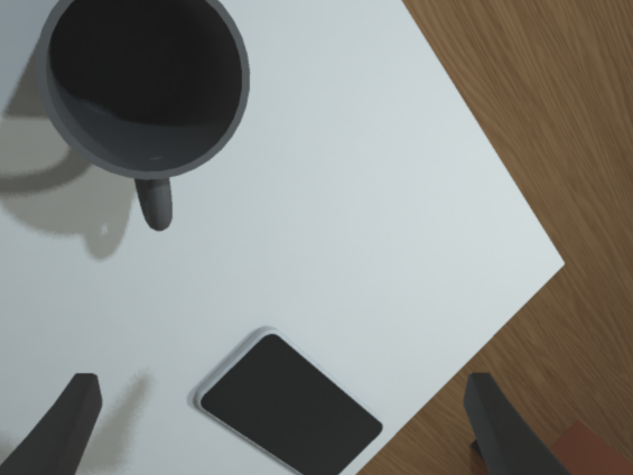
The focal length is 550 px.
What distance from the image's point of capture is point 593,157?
139.0 cm

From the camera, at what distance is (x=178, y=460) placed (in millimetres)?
392

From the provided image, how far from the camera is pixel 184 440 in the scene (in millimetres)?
388

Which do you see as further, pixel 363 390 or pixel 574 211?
pixel 574 211

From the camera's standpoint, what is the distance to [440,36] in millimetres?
1099

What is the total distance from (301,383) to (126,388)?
0.121 metres

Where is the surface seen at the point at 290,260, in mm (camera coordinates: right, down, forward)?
(-17, 15, 367)

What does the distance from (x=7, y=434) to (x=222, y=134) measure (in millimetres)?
253

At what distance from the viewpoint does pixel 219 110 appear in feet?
0.733

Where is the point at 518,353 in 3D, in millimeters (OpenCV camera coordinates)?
(560, 322, 1561)

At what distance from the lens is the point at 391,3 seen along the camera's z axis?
329 millimetres

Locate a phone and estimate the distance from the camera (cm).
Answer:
(289,407), 40.4 cm

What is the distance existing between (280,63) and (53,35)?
4.67 inches

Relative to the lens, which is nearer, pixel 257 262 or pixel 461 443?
pixel 257 262

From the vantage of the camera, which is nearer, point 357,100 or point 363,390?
point 357,100

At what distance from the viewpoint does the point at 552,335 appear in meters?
1.592

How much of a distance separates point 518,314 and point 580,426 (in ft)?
1.861

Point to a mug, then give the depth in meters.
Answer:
(143,77), 0.285 meters

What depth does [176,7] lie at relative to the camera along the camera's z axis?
0.254 m
